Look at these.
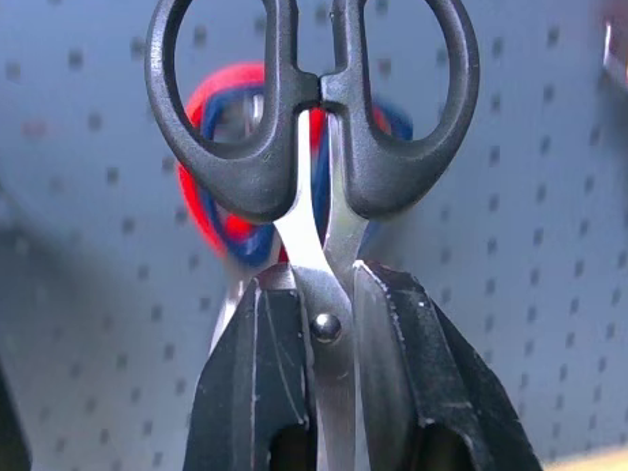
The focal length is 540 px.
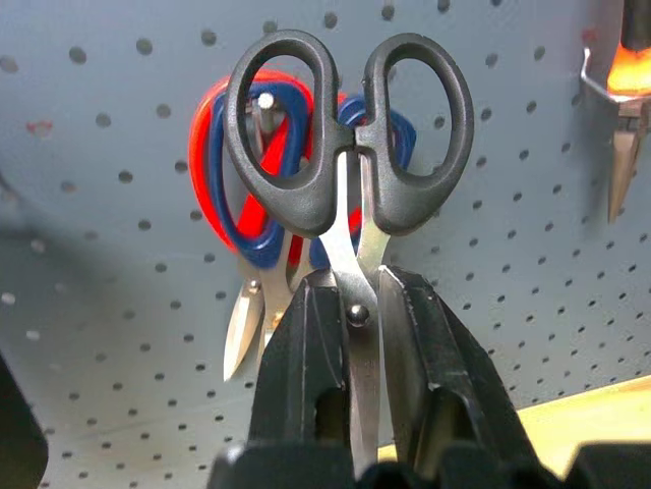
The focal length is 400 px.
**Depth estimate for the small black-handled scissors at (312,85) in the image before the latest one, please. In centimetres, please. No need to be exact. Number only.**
10

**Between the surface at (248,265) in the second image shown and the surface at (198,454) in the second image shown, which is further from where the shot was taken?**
surface at (198,454) in the second image shown

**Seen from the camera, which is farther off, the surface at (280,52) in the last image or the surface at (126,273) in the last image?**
surface at (126,273) in the last image

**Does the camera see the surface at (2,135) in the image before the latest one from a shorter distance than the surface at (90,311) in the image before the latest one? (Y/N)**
Y

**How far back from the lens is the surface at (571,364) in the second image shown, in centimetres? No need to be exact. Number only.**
31

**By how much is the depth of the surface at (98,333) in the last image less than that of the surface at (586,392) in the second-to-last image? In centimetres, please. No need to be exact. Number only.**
12

